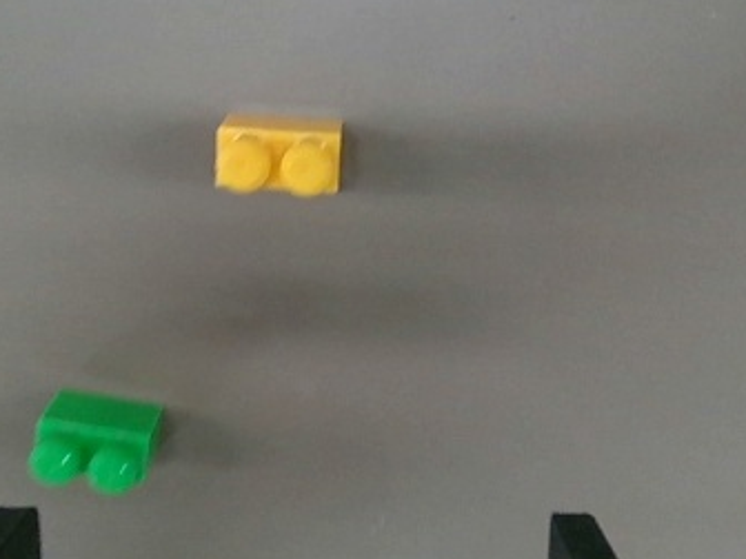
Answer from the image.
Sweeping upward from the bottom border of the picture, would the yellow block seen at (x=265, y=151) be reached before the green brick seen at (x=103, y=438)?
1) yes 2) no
2
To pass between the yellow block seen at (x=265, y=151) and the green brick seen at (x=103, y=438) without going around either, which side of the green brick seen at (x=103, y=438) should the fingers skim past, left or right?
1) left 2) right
2
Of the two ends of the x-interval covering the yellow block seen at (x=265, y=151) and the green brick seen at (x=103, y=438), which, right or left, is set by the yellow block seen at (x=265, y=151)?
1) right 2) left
1
